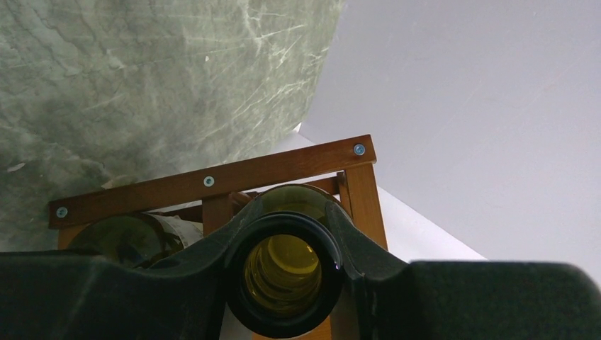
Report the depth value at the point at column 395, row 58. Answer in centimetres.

Approximately 46.5 cm.

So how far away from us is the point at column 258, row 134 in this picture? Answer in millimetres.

Approximately 467 mm.

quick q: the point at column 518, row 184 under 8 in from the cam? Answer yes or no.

No.

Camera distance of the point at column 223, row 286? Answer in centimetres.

Approximately 7.9 cm.

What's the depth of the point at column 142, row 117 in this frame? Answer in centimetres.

Approximately 24.2 cm.

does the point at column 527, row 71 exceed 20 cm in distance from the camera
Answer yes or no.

Yes.

